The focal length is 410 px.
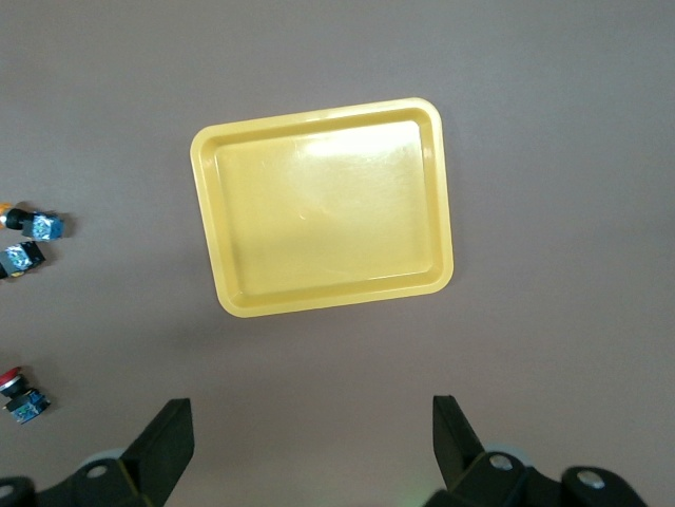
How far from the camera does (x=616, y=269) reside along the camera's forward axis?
59.2cm

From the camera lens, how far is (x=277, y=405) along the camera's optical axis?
0.632 metres

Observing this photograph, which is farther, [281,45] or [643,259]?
[643,259]

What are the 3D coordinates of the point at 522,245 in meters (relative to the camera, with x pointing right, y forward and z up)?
(0.263, 0.586, 0.014)

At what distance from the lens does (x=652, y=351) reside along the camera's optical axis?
61.4 cm

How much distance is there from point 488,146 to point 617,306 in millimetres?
310

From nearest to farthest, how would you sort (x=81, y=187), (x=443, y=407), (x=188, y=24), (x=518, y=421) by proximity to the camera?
1. (x=443, y=407)
2. (x=188, y=24)
3. (x=81, y=187)
4. (x=518, y=421)

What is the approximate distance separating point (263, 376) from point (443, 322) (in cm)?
28.5

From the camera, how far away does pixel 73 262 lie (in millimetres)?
594

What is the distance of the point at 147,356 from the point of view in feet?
2.032

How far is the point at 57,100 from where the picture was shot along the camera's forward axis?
0.553 metres

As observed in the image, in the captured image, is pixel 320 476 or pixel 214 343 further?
pixel 320 476

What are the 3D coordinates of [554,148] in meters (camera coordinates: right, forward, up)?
(0.297, 0.561, 0.148)

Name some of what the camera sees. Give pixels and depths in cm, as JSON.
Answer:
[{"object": "yellow tray", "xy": [328, 222], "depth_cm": 58.1}]

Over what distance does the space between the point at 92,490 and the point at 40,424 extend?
2.350ft

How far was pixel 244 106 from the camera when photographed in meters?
0.553

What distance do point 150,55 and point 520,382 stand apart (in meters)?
0.710

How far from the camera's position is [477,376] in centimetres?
62.3
